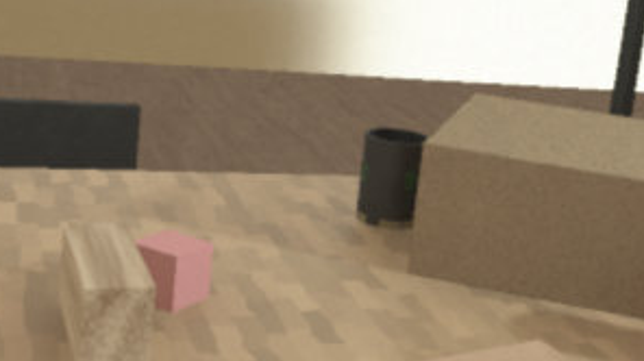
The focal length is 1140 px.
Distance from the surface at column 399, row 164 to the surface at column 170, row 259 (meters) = 0.199 m
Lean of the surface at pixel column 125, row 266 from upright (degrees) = 90 deg
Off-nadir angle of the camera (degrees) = 75 deg
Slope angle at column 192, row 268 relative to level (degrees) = 90 deg
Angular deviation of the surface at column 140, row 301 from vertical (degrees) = 0 deg
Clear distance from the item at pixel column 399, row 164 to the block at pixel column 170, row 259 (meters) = 0.167 m
